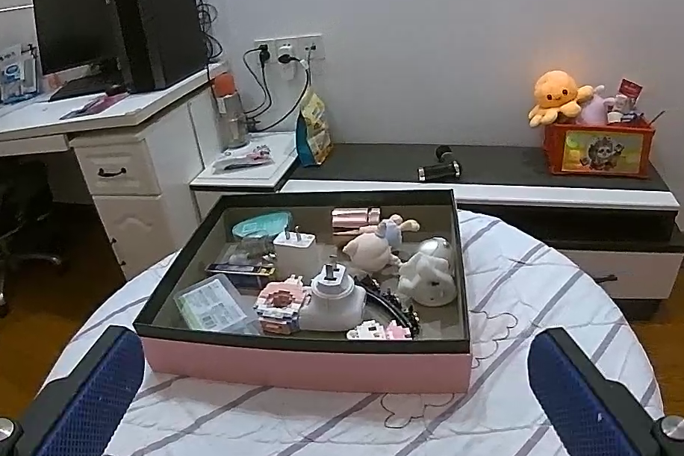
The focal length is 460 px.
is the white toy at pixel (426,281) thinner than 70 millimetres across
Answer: Yep.
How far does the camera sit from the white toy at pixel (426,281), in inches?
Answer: 16.0 inches or so.
